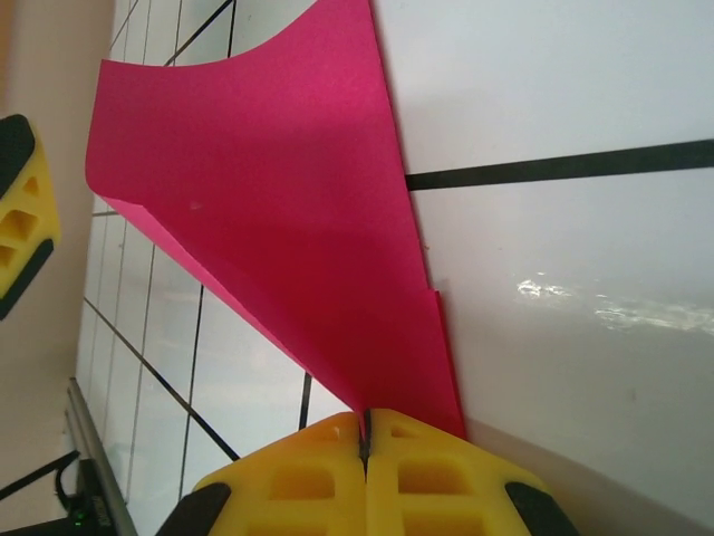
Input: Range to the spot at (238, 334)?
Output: Roughly 17 cm
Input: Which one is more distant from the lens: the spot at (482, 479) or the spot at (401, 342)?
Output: The spot at (401, 342)
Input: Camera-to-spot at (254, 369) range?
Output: Roughly 16 cm
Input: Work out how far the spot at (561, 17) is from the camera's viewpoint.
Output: Roughly 8 cm
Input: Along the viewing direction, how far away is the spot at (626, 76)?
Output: Roughly 7 cm
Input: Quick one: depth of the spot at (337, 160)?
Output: Roughly 12 cm
